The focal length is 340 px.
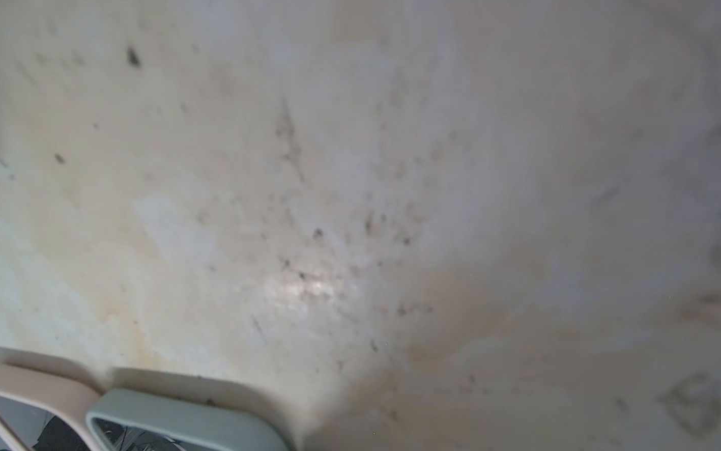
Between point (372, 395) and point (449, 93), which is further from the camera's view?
point (372, 395)

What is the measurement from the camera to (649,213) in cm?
4.6

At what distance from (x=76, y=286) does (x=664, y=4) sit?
4.55 inches

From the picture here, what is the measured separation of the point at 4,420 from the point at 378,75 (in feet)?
0.620

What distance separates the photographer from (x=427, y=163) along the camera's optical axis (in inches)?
1.92

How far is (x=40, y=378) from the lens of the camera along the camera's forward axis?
10.3cm

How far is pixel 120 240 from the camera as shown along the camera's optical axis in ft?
0.223

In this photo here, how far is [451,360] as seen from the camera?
0.201 ft

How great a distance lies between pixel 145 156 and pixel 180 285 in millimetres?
27

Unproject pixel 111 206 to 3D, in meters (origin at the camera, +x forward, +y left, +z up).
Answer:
(0.064, 0.051, 0.004)

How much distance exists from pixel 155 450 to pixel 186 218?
0.076 m

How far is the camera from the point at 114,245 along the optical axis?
0.227 feet

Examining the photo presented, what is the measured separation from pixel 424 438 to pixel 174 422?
0.213 feet

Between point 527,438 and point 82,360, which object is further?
point 82,360

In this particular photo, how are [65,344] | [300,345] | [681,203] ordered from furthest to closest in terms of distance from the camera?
[65,344], [300,345], [681,203]

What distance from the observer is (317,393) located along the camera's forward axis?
7.5cm

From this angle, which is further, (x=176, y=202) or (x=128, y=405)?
(x=128, y=405)

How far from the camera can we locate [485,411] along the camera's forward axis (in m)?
0.064

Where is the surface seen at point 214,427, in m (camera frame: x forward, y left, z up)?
(0.079, 0.038, -0.048)

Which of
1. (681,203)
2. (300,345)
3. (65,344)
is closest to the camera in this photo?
(681,203)

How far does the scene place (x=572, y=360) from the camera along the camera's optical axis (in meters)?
0.055

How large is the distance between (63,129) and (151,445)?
8.4cm

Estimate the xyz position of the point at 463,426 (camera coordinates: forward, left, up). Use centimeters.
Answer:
(6.7, -2.0, -3.7)
